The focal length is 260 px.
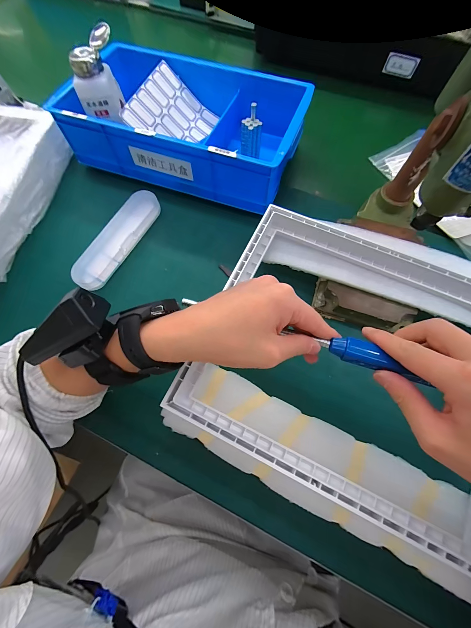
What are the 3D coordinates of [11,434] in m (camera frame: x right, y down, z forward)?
(-0.187, 0.100, 0.214)

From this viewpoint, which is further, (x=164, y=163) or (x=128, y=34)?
(x=128, y=34)

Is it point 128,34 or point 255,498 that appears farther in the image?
point 128,34

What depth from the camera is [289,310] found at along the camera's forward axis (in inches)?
7.80

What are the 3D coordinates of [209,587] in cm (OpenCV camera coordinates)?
(-3.0, 31.6, 29.6)

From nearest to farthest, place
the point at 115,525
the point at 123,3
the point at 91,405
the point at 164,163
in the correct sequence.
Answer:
the point at 91,405, the point at 164,163, the point at 115,525, the point at 123,3

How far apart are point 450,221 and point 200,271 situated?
378mm

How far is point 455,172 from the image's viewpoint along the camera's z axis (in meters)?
0.189

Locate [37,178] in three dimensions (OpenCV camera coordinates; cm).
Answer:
(-30.8, -21.1, 39.9)

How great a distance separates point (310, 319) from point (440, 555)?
0.227 meters

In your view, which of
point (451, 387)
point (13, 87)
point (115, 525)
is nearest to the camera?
point (451, 387)

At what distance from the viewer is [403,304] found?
318 millimetres

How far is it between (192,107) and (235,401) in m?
0.487

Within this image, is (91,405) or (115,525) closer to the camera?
(91,405)

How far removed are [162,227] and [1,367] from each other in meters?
0.271

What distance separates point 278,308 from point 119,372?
14.6 cm

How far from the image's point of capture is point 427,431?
18.3 cm

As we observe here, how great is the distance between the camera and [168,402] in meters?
0.262

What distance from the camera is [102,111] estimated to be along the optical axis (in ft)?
1.238

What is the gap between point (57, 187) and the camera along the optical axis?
43.5 centimetres

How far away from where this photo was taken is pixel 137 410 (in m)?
0.317

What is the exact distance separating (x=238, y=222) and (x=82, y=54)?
0.956ft

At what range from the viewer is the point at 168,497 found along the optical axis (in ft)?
1.392
